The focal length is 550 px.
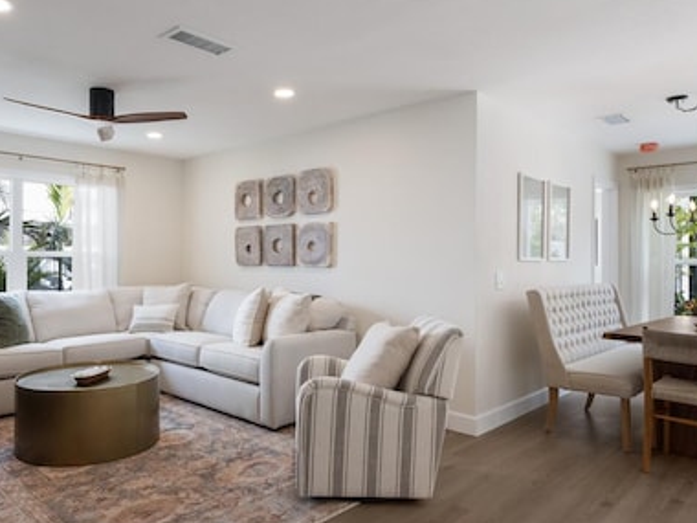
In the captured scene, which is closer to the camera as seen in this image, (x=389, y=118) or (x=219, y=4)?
(x=219, y=4)

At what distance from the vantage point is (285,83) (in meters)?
3.76

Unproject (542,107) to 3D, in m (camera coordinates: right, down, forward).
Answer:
(1.48, -1.20, 4.53)

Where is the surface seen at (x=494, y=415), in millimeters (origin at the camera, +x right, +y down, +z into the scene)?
(1049, 1136, 4237)

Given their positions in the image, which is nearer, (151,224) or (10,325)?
(10,325)

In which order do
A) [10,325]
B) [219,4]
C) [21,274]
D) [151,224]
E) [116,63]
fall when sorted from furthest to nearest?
1. [151,224]
2. [21,274]
3. [10,325]
4. [116,63]
5. [219,4]

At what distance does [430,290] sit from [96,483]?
8.57ft

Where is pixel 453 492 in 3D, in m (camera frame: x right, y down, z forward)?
(0.54, 1.21, 2.99)

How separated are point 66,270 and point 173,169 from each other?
1698mm

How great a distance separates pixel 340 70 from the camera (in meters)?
3.55

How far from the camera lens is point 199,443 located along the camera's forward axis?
353 centimetres

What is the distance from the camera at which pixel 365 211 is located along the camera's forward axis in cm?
468

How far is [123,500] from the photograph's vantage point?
105 inches

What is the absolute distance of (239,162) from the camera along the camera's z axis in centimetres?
578

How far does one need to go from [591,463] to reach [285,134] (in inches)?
143

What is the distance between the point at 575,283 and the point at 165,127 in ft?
13.3

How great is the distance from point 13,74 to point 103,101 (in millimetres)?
576

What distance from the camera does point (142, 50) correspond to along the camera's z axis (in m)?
3.09

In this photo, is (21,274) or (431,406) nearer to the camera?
(431,406)

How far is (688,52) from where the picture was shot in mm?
3432

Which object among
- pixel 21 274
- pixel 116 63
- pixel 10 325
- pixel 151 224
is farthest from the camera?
pixel 151 224

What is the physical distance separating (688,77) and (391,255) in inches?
89.6

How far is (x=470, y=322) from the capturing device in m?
4.04
